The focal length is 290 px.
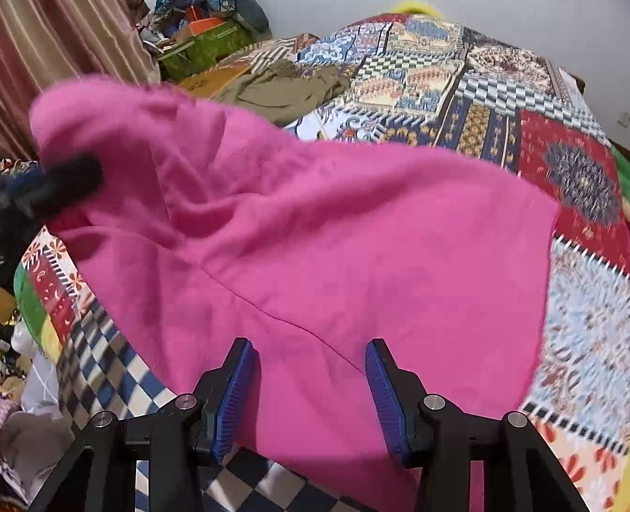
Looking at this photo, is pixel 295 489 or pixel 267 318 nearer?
pixel 295 489

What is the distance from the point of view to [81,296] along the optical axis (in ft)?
0.86

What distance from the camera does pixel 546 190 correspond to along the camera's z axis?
212mm

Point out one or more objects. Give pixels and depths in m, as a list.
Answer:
- pants [316, 247]: 0.149 m

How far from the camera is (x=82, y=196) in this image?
0.311ft

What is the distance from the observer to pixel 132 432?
2.32 inches

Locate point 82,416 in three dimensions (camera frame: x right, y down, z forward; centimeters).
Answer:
(-13.7, 9.2, 10.9)

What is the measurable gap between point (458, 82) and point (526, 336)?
344mm

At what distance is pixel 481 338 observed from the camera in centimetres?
11.7

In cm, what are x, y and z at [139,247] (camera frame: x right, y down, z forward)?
(-7.8, -0.5, 11.3)

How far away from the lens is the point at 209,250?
0.444ft

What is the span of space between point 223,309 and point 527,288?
16.0 cm

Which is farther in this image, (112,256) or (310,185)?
(310,185)

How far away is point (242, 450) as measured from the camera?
9.2cm

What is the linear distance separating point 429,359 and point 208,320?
0.10m

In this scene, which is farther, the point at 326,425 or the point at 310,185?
the point at 310,185

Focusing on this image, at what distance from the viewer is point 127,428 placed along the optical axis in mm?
60

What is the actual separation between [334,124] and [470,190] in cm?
20.5
